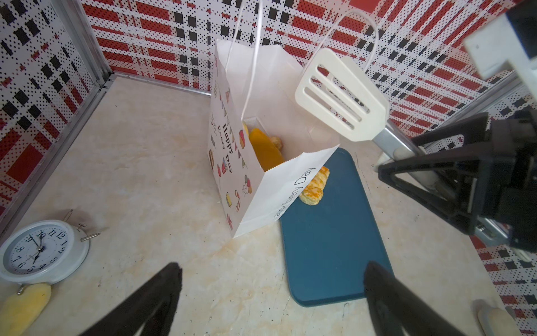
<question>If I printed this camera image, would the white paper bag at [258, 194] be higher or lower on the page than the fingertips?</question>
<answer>higher</answer>
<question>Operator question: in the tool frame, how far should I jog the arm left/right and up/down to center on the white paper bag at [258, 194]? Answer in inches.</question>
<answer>left by 0.6 inches / down by 1.8 inches</answer>
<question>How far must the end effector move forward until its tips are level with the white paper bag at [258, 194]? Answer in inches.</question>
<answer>~5.2 inches</answer>
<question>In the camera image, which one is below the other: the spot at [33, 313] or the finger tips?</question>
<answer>the spot at [33, 313]</answer>
